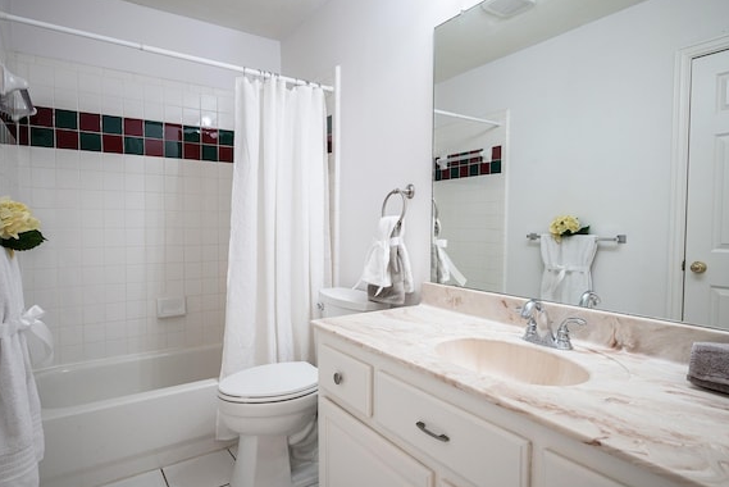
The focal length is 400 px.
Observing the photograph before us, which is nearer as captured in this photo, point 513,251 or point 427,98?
point 513,251

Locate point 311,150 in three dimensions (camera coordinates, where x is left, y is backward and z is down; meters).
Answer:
(0.27, -2.08, -0.49)

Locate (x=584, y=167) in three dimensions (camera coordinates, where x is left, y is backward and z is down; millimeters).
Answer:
(-663, -1206, -230)

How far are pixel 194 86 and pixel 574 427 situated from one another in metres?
2.75

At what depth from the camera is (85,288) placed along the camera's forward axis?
231cm

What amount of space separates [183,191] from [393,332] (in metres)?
1.93

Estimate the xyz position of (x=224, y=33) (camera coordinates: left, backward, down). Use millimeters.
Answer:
(932, -2649, -1399)

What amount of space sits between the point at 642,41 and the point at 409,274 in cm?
106

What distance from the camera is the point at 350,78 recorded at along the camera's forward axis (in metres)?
2.14

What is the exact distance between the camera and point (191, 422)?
75.3 inches

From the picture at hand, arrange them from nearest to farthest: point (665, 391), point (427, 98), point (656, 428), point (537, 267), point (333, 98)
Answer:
point (656, 428)
point (665, 391)
point (537, 267)
point (427, 98)
point (333, 98)

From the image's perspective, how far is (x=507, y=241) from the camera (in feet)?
4.70

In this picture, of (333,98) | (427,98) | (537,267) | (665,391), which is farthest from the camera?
(333,98)

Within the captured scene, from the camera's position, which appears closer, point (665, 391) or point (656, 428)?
point (656, 428)

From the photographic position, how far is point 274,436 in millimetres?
1693

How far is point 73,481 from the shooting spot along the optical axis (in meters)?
1.69

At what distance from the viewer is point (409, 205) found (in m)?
1.81

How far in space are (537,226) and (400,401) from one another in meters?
0.74

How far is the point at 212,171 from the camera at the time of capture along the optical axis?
2.68m

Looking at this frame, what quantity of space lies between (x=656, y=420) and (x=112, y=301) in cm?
263

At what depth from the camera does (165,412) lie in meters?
1.84

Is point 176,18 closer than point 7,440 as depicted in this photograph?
No

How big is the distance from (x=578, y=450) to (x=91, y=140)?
2.70 m
